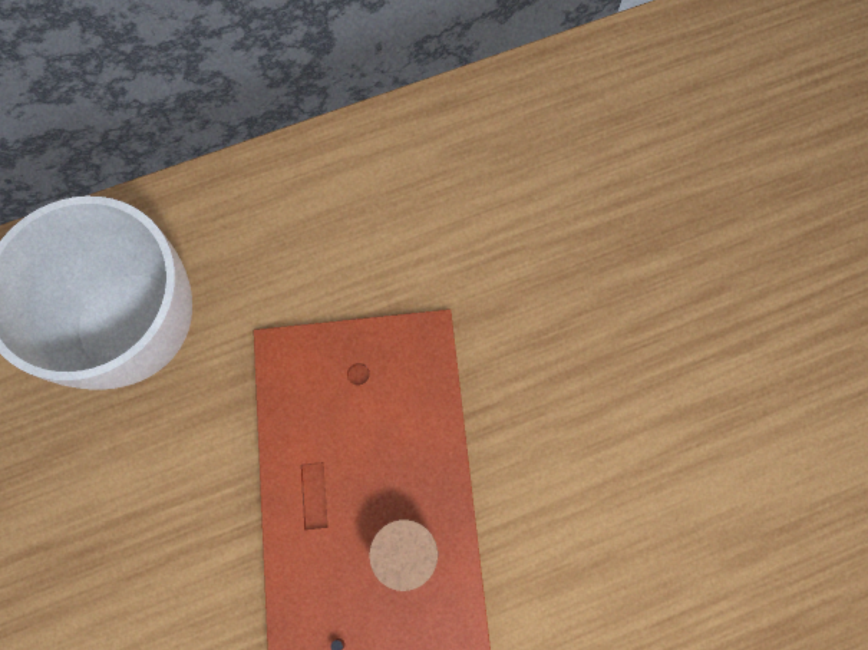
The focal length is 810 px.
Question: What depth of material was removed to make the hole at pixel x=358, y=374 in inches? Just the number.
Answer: 0.2

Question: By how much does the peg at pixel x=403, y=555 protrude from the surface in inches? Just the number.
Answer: 1.6

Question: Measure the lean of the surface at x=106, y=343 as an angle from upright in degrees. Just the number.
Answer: 90

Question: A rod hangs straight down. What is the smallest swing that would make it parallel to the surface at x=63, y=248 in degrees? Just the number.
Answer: 10

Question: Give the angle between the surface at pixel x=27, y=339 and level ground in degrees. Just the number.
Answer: 82

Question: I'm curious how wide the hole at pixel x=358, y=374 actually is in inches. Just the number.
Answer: 0.5

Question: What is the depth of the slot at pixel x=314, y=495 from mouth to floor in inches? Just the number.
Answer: 0.2

